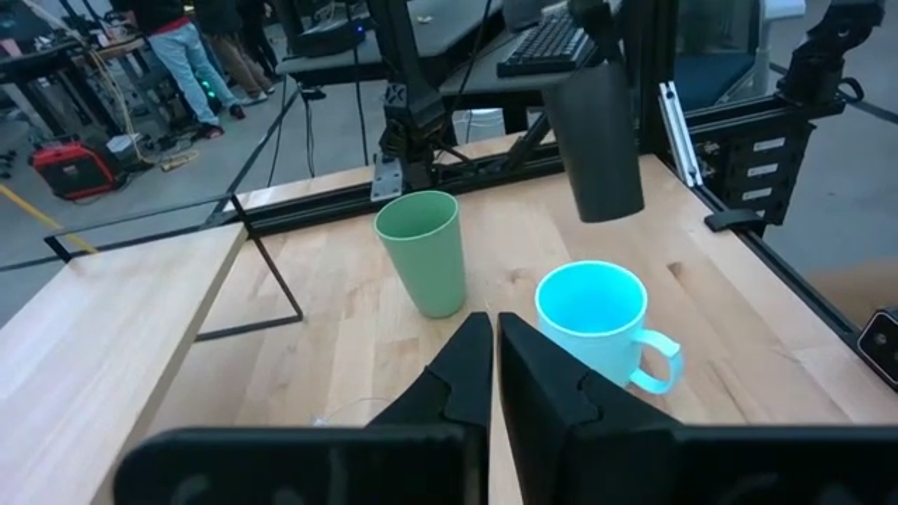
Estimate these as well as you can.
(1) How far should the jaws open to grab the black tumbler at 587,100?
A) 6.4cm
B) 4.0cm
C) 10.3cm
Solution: A
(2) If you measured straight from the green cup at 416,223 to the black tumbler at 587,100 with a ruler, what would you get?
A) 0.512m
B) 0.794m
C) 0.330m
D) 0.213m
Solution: D
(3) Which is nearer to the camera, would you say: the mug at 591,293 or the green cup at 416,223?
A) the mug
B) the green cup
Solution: A
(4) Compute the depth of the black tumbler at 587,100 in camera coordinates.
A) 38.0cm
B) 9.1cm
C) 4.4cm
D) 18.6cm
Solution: A
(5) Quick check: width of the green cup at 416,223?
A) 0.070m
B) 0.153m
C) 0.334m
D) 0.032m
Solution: A
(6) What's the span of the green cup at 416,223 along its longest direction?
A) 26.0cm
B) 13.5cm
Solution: B
